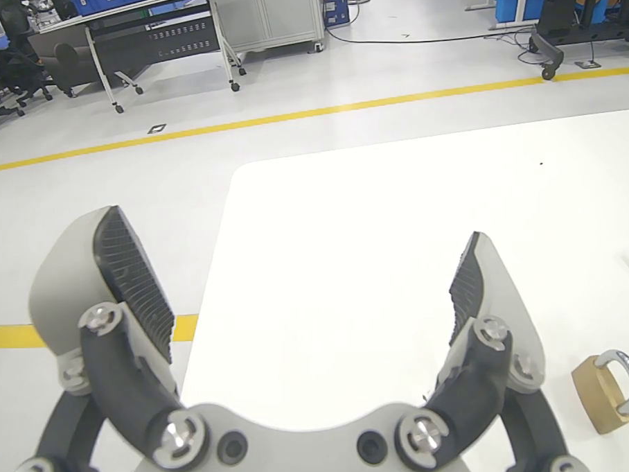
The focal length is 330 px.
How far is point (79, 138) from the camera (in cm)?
263.3
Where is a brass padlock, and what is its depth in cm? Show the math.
Pixel: (602, 398)
Endpoints: (596, 357), (628, 421)
Apparent size = √((628 − 596)² + (421 − 357)²) = 72 px
Physical size ≈ 4.2 cm
Depth = focal length × physical size ÷ apparent size = 330 × 4.2 ÷ 72 = 19.2 cm
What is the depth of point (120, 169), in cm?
213.7
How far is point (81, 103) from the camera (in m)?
3.239
